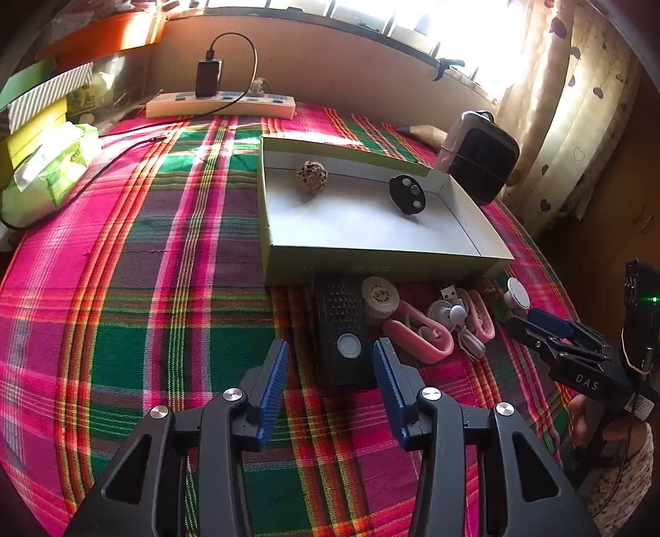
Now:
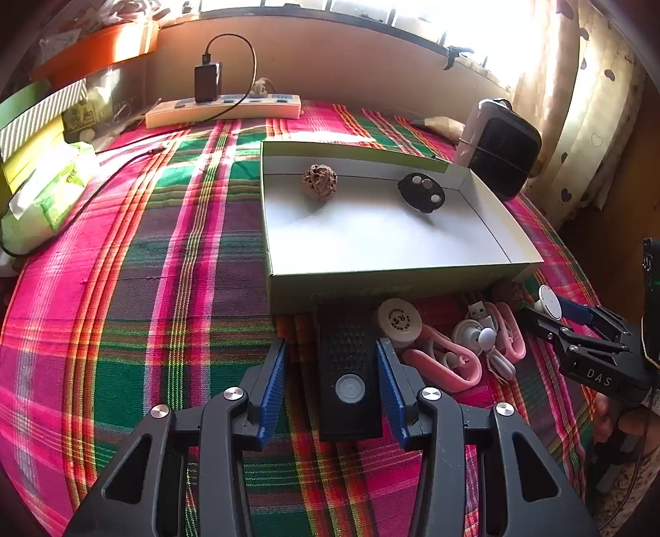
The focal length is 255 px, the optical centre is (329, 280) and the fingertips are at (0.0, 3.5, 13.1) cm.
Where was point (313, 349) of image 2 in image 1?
[304, 317]
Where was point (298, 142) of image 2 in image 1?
[294, 140]
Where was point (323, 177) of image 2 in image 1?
[315, 173]
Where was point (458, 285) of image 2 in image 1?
[434, 274]
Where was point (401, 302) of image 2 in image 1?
[381, 280]
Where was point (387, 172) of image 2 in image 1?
[372, 173]
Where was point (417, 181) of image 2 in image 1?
[406, 184]
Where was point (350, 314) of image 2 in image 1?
[343, 282]
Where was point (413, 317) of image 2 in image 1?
[391, 292]
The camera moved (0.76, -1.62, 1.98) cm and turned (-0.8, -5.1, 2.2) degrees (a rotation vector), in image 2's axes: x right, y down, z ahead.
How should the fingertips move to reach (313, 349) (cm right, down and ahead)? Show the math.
Match in image 1: (304, 317)
Lens distortion: small
Corrected for the turn = (304, 317) rotated by (0.8, 5.1, -2.2) degrees = (328, 314)
Parallax in y = 314 - 349 = -35 px
Pixels from centre = 314 - 280 = 34 px
Depth = (focal length × move down - pixels from centre × move ahead) / parallax = (255 × (-1.62) - 34 × 1.98) / (-35) = (-413.1 - 67.32) / (-35) = -480.42 / (-35) = 13.7 cm
Right of the camera = (x - centre x) × depth / focal length = (313 - 329) × 13.7 / 255 = -0.9 cm
Down from the camera = (y - centre y) × depth / focal length = (349 - 280) × 13.7 / 255 = 3.7 cm
Offset = (right, down, depth) - fingertips = (-0.9, 3.7, 13.7) - (0.0, 3.5, 13.1) = (-0.9, 0.2, 0.6) cm
Between the fingers? maybe
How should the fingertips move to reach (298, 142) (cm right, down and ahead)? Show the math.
Match in image 1: (294, 140)
Lens distortion: too large to triangulate
Estimated depth ≈ 19.8 cm
Right of the camera ≈ -2.8 cm
Down from the camera ≈ -12.0 cm
Offset = (right, down, depth) - fingertips = (-2.8, -12.0, 19.8) - (0.0, 3.5, 13.1) = (-2.8, -15.5, 6.7) cm
Between the fingers? no
